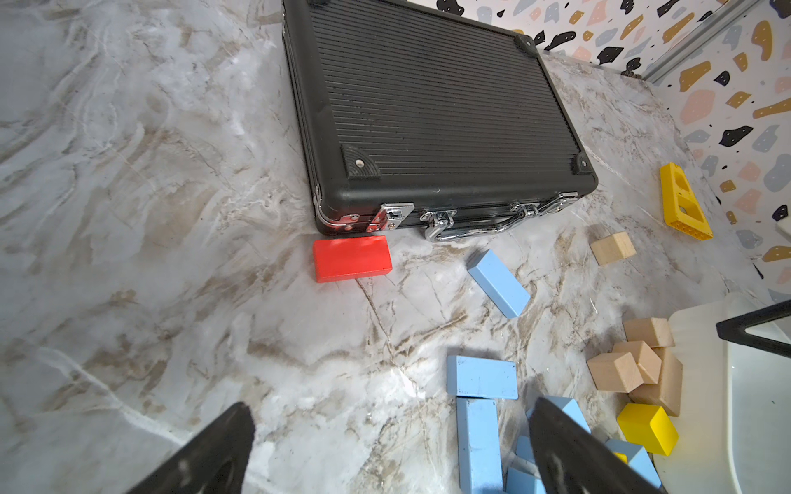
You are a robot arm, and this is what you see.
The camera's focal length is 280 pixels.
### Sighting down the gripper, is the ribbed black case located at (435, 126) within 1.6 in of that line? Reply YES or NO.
NO

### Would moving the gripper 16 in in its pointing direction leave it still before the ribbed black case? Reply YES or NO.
NO

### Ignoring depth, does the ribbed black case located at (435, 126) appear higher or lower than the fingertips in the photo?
higher

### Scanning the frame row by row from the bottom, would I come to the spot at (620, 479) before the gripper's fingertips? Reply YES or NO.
YES

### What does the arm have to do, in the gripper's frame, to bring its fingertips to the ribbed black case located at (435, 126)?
1.4 in to the right; 2.9 in up; 7.5 in forward

